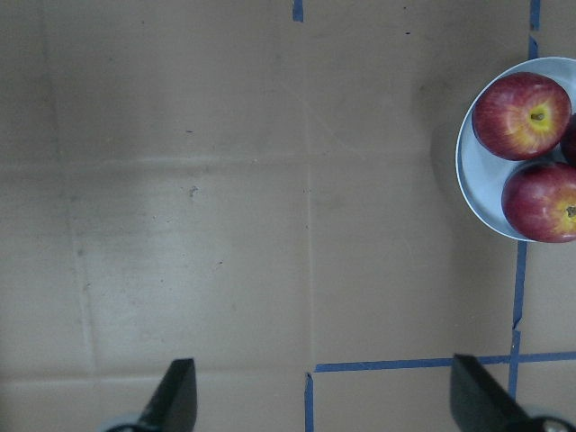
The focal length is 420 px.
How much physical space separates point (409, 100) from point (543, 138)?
12.6 centimetres

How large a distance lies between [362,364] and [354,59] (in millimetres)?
332

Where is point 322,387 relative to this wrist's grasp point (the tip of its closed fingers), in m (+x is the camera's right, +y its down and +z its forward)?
(0.026, 0.138, 0.320)

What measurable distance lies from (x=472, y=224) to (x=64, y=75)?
1.464 ft

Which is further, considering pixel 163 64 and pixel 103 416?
pixel 103 416

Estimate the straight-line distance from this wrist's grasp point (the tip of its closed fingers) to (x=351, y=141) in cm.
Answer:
30.6

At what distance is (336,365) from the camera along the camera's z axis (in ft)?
1.56

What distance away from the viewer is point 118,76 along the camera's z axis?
1.358 ft

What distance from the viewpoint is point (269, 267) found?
453mm

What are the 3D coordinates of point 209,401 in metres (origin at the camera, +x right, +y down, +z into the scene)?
(-0.092, 0.213, 0.481)

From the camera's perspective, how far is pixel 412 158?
1.426 feet

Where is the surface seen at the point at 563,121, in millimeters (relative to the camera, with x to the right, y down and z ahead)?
(241, -84, 364)

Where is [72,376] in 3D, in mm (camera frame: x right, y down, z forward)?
(-246, 181, 472)

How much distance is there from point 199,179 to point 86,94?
0.14m

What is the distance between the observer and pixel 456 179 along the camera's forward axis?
0.44 meters

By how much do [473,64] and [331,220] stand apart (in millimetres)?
212

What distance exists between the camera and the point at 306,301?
0.46 metres

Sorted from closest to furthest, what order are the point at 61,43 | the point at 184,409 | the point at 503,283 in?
the point at 184,409 < the point at 61,43 < the point at 503,283

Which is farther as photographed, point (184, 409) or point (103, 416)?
point (103, 416)

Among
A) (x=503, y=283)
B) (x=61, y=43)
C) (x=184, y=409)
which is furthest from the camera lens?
(x=503, y=283)

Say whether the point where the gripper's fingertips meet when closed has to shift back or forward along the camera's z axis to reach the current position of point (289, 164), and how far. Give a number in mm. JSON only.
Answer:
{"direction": "forward", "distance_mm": 273}

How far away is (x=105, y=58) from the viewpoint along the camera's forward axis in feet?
1.35

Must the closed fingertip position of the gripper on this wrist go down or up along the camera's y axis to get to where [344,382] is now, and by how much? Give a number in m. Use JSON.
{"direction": "down", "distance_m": 0.132}

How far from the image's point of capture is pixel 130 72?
0.41m

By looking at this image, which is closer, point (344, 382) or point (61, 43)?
point (61, 43)

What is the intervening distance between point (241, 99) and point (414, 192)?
20.3cm

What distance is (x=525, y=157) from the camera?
379 millimetres
